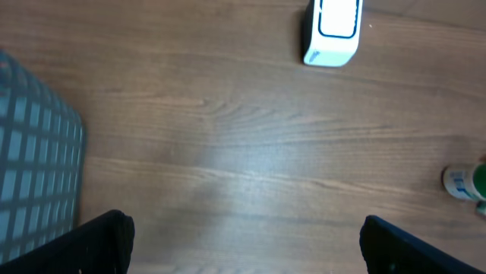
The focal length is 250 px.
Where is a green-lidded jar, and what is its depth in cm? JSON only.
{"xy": [465, 175], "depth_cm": 44.4}
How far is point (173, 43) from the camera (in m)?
0.460
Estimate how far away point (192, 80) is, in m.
0.453
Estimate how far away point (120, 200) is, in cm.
40.4
